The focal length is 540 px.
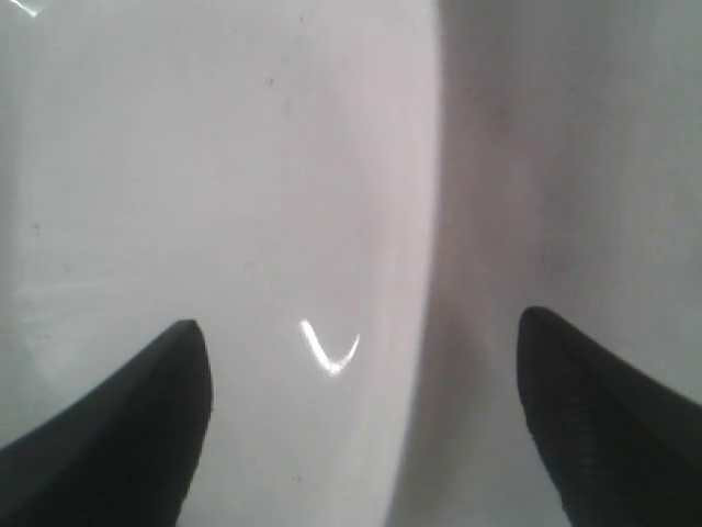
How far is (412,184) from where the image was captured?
0.166 m

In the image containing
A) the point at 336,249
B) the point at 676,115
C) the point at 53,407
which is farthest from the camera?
the point at 53,407

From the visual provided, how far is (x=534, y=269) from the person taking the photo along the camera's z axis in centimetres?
14.7

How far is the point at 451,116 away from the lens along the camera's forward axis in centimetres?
16.3

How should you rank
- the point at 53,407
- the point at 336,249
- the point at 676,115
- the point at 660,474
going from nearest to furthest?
the point at 660,474 < the point at 676,115 < the point at 336,249 < the point at 53,407

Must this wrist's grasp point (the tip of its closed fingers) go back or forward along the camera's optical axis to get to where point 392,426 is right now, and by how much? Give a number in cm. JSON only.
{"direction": "forward", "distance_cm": 4.2}

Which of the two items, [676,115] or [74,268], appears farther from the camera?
[74,268]

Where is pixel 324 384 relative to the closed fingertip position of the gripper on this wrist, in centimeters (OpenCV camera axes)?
(-0.8, 1.5, 5.4)

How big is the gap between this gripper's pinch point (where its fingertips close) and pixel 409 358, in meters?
0.046

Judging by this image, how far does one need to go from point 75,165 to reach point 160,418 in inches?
7.50

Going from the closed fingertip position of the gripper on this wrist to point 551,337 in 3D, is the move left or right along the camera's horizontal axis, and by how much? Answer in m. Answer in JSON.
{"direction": "right", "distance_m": 0.040}

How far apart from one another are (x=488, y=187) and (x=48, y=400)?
20.5cm

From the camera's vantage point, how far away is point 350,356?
0.171 m

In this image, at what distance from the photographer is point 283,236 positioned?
0.187 m

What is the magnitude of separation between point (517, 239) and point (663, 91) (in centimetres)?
5.1

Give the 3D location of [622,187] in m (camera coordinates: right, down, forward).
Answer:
(0.070, -0.013, 0.139)

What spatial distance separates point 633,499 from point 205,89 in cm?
19.3

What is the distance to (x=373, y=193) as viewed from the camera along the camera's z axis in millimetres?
173

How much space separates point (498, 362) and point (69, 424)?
78mm

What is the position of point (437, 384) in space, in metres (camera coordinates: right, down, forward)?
(0.025, 0.042, 0.157)

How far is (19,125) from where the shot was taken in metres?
0.265

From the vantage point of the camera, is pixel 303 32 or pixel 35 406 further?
pixel 35 406

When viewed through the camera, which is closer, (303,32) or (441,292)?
(441,292)

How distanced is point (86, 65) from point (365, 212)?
16.2 centimetres

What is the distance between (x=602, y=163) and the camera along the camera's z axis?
5.59 inches

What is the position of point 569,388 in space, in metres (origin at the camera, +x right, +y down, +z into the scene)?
(0.039, 0.026, 0.096)

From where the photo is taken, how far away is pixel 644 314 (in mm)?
134
